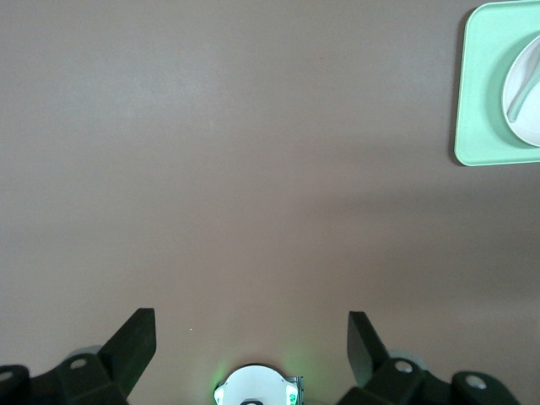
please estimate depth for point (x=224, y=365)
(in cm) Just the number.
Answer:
72.3
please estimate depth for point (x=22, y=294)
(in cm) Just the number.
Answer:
67.7
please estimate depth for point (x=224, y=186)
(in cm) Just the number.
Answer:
61.5
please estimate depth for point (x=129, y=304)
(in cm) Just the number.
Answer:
68.3
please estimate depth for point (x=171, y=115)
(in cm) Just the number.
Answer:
58.1
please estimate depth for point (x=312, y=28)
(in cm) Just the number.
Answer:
54.3
